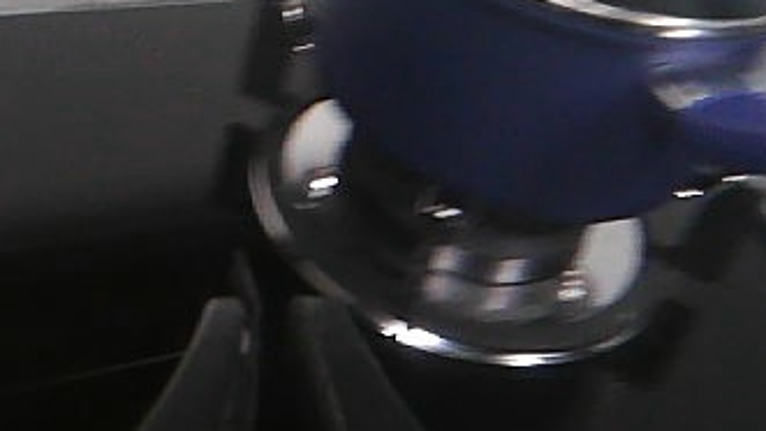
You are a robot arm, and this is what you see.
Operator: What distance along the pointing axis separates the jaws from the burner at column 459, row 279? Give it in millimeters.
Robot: Close to 270 millimeters.
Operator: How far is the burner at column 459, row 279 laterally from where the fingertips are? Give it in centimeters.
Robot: 7 centimeters right, more or less.
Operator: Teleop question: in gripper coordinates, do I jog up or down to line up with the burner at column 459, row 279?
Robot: Shift down.
